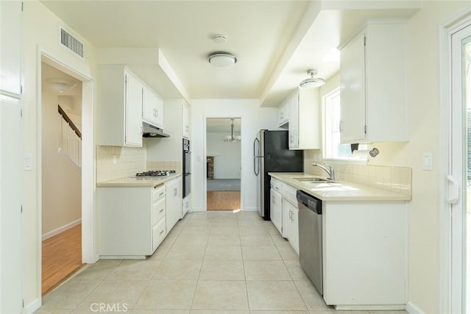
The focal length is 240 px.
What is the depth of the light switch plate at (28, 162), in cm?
185.3
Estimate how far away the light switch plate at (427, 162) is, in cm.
167.7
